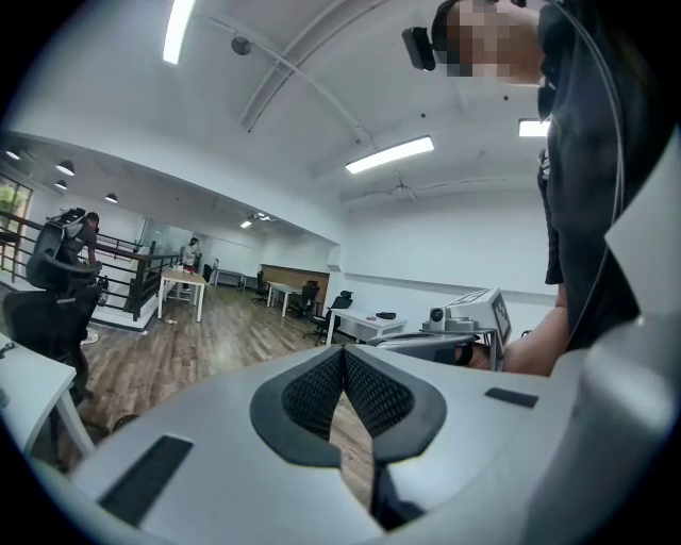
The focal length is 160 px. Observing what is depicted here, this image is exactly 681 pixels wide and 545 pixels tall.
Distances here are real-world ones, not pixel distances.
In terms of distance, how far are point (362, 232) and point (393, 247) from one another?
0.879 meters

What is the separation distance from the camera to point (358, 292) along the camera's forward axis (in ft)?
11.781

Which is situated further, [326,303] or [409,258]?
[326,303]

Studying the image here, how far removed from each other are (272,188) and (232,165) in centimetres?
77.1

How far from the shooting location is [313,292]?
4222mm

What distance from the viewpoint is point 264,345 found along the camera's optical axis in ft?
7.506

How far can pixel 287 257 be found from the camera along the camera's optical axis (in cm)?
573.8

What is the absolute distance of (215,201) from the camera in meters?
4.798

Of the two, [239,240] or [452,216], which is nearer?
[452,216]

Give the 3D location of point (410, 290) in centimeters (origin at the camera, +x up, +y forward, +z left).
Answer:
(-38.6, 283.9, -129.7)

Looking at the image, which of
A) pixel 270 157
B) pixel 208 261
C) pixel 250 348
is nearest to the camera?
pixel 250 348

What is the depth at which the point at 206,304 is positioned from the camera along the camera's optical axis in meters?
3.287

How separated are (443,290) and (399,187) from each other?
1892mm

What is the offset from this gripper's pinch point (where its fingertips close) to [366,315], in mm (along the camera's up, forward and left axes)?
(-747, 2585, -442)

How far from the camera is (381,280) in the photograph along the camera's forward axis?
10.694 ft

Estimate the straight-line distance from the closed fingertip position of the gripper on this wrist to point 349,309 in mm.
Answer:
3156

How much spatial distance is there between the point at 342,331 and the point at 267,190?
132.71 inches

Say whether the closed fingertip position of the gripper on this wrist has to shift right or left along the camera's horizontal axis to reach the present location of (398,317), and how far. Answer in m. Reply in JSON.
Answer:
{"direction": "right", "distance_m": 1.089}

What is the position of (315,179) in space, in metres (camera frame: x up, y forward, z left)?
(1.884, 3.085, 0.522)

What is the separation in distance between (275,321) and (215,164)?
3365 mm

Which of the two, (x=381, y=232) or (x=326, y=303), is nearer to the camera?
(x=381, y=232)

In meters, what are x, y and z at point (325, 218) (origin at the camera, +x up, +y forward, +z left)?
(1.111, 3.420, 0.337)

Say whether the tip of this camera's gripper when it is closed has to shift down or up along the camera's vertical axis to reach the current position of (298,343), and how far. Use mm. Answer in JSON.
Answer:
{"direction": "down", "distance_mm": 1280}

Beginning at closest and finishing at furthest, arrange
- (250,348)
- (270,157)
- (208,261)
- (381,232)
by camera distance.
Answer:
1. (250,348)
2. (270,157)
3. (381,232)
4. (208,261)

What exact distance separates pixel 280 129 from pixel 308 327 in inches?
160.76

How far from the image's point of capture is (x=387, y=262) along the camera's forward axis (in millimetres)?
3148

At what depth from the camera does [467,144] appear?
1.548 meters
